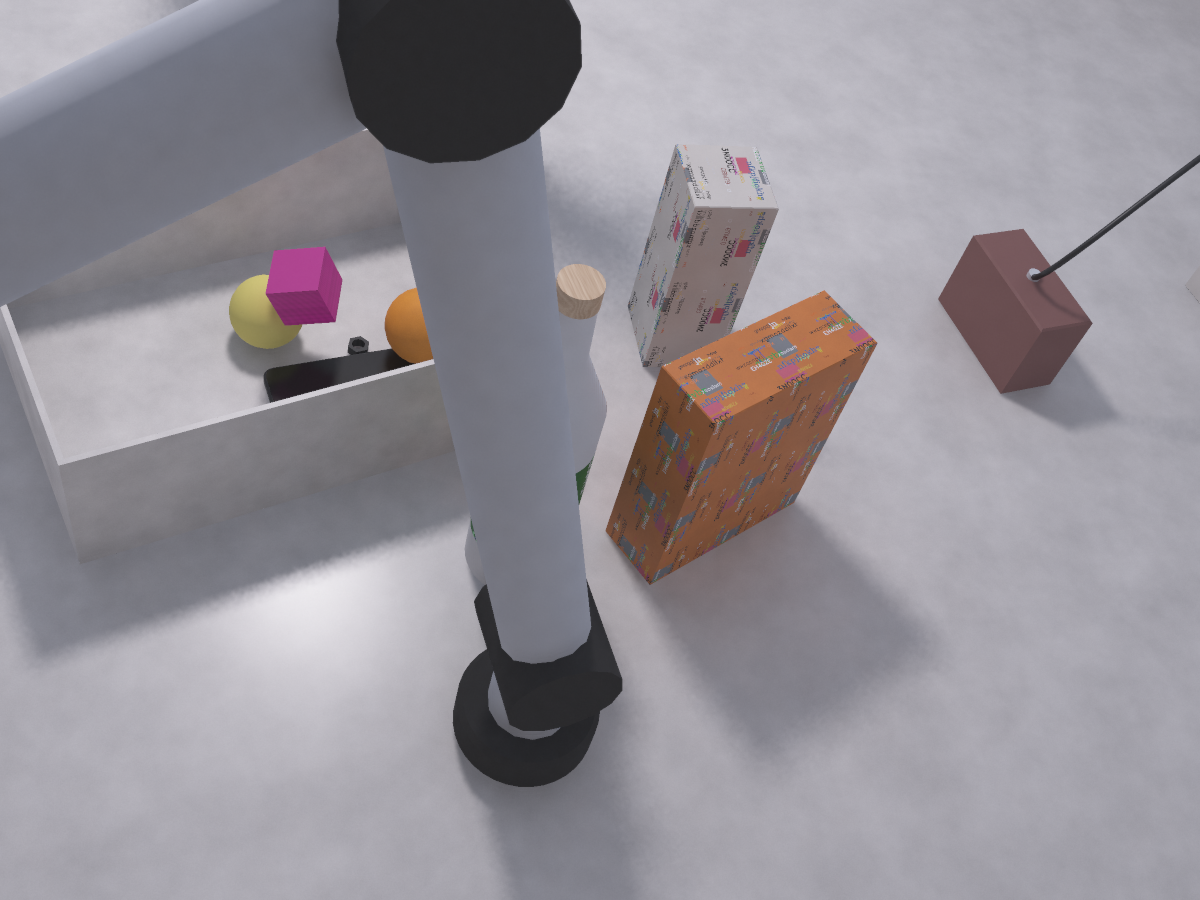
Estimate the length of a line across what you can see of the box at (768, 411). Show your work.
Actual size ≈ 22.1 cm
Edge pixels: (616, 498), (872, 352)
Size in the image = sqrt((872 - 616)^2 + (498 - 352)^2) = 295 px
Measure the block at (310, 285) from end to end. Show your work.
Actual size ≈ 6.0 cm
Edge pixels: (266, 288), (341, 283)
Size in the image = sqrt((341 - 266)^2 + (288 - 283)^2) = 75 px
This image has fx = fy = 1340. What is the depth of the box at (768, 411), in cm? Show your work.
Distance from the camera = focal length * actual size / size in the image = 1340 * 22.1 / 295 = 100.4 cm
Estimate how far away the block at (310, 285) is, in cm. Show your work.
Distance from the camera = focal length * actual size / size in the image = 1340 * 6.0 / 75 = 107.2 cm
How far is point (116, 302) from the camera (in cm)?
111.2
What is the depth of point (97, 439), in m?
1.027
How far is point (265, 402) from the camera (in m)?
1.078
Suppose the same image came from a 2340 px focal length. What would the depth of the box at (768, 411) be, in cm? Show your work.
Distance from the camera = focal length * actual size / size in the image = 2340 * 22.1 / 295 = 175.3 cm
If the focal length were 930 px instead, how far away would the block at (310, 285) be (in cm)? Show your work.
Distance from the camera = focal length * actual size / size in the image = 930 * 6.0 / 75 = 74.4 cm
